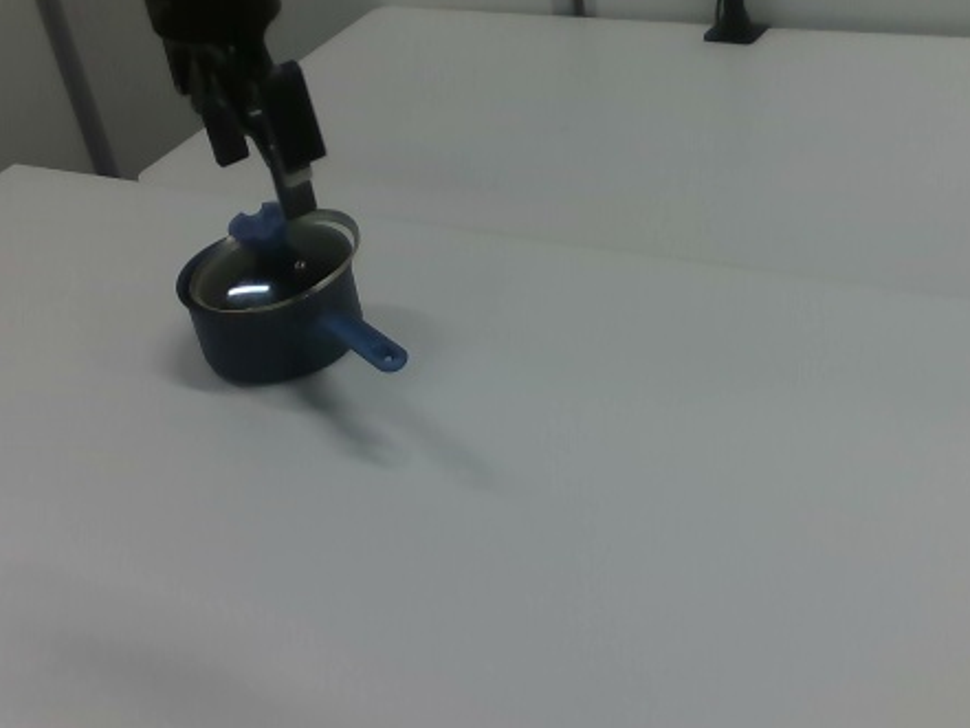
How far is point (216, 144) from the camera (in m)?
0.865
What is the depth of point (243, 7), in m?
0.747
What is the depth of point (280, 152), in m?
0.762
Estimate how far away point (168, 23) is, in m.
0.748
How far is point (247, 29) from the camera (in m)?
0.754
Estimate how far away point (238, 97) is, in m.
0.782
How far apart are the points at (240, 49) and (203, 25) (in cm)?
2.5
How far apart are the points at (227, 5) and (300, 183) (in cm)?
11.3
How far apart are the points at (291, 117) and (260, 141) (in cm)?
3.5
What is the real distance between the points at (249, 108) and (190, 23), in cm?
6.5
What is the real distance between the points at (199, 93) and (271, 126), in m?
0.094
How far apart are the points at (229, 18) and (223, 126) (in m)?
0.129
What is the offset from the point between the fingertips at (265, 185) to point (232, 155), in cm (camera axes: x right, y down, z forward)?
-2.7, -2.3, 2.6
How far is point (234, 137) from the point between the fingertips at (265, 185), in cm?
4.7
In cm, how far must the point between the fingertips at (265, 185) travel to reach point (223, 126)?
5.1
